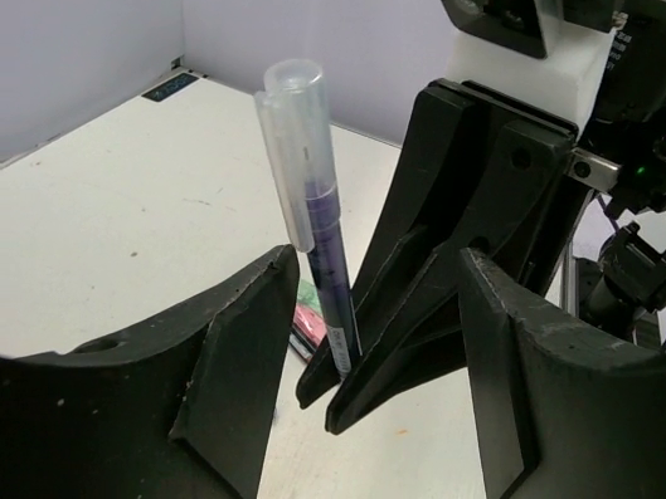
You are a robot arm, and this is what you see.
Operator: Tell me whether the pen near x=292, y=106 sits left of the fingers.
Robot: yes
